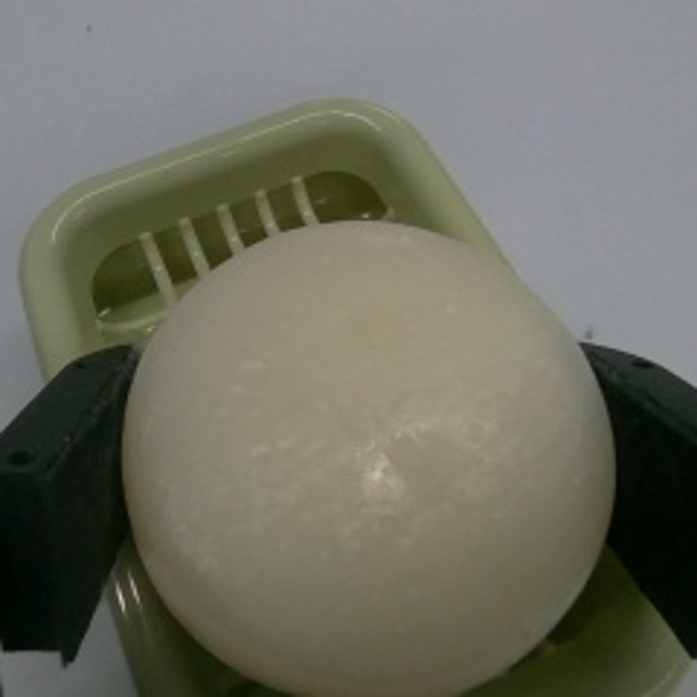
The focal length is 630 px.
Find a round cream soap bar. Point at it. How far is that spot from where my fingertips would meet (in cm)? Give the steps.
Where the fingertips would meet: at (341, 390), depth ≈ 11.4 cm
Round cream soap bar: at (370, 437), depth ≈ 7.1 cm
Ahead = object depth - fingertip depth = 7.1 - 11.4 = -4.3 cm
Right of the fingertips ≈ 0.0 cm
Down from the fingertips ≈ 0.2 cm
Distance = √(ahead² + right² + down²) = √((-4.3)² + 0.0² + 0.2²) = 4.3 cm
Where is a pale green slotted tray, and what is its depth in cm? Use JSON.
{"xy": [326, 164], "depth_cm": 13.7}
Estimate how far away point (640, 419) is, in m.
0.079
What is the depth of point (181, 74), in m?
0.180
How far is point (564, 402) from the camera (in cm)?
7.6
